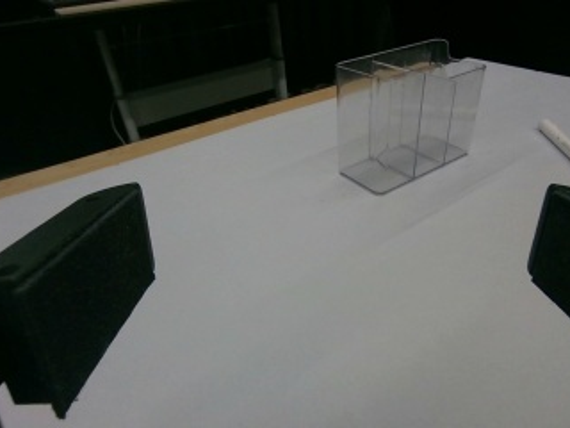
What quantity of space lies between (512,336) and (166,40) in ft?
6.914

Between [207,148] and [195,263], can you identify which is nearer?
[195,263]

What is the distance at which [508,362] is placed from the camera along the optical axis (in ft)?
0.641

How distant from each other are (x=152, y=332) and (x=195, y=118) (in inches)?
76.25

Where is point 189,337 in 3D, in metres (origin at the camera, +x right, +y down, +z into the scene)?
(-0.057, 0.075, 0.238)

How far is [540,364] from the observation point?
7.57 inches

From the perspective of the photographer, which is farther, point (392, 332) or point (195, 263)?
point (195, 263)

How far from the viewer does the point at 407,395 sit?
190 mm

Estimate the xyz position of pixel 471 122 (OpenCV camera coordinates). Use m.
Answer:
(0.180, -0.089, 0.361)

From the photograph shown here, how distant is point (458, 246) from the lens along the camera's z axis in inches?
10.76

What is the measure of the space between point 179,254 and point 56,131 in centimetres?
187.7

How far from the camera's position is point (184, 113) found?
6.118 feet

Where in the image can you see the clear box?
(410, 111)

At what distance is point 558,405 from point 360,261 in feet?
0.455

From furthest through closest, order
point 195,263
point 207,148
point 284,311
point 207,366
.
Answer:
point 207,148, point 195,263, point 284,311, point 207,366

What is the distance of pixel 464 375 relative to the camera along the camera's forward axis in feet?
0.636

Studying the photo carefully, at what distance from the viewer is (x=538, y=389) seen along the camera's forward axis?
182mm

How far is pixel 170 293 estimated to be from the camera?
0.272m
